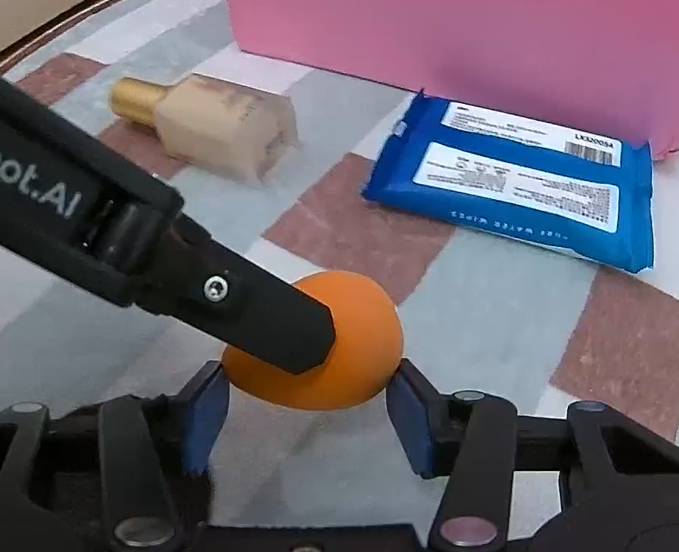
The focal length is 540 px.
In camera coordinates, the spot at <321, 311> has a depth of 0.117 metres.
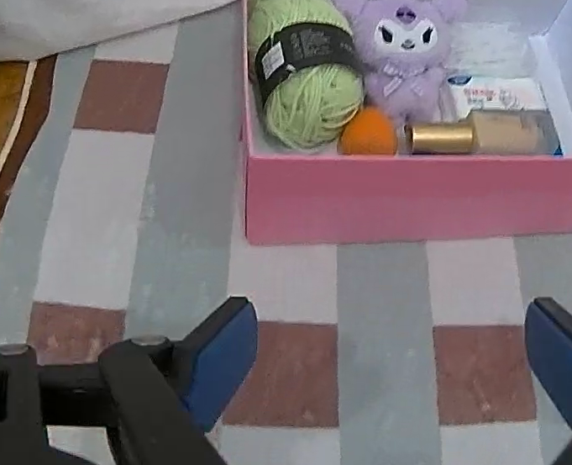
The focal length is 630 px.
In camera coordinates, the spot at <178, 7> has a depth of 0.469 metres.
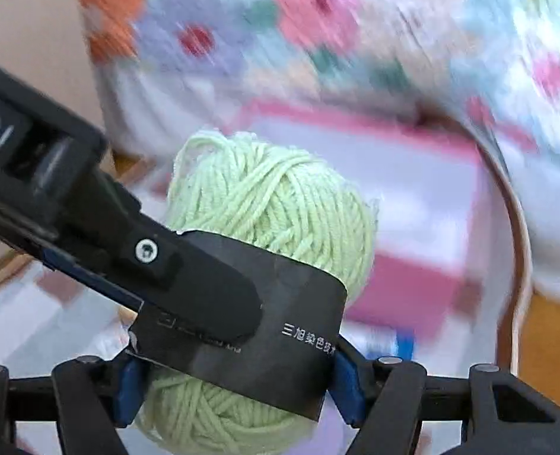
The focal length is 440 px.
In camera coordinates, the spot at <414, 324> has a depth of 0.372 metres.
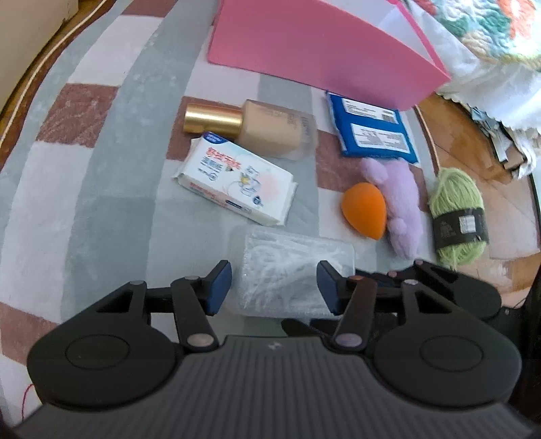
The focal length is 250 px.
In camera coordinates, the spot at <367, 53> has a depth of 0.207 metres.
